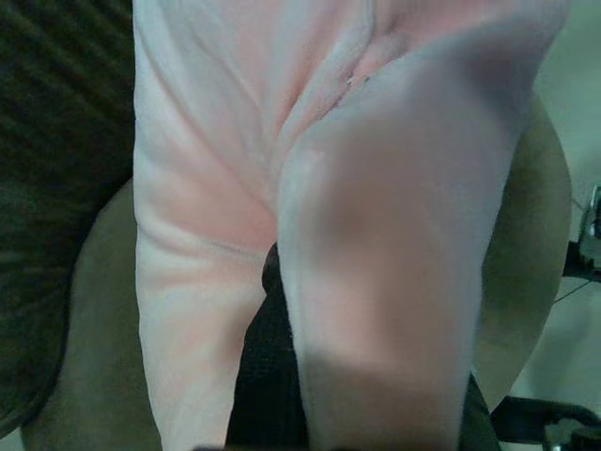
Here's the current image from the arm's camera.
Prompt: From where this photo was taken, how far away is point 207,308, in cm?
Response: 11.9 centimeters

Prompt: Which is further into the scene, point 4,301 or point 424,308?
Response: Point 4,301

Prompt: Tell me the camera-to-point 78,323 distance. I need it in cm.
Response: 51.4 centimeters

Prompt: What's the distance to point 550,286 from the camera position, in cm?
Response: 36.7 centimeters

